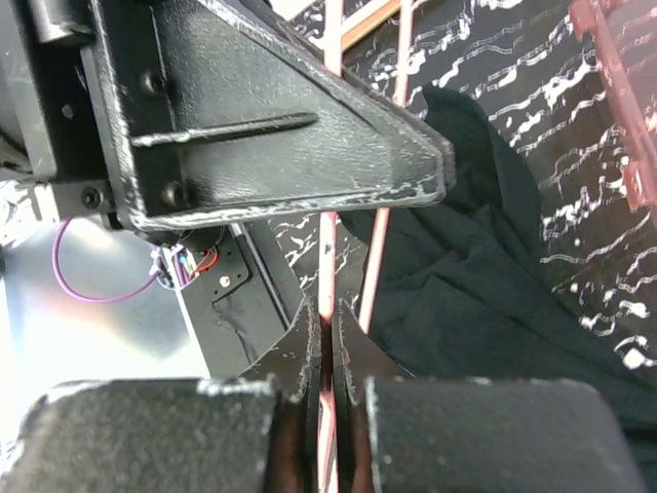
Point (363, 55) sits 59.7 cm from the camera.
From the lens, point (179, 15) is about 10.4 cm away.
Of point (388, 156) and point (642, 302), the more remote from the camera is point (642, 302).
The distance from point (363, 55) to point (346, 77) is 55.7 cm.
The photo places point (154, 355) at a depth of 56.4 cm.
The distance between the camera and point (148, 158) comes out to 10.5 cm.
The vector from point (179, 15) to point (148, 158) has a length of 3.8 cm.
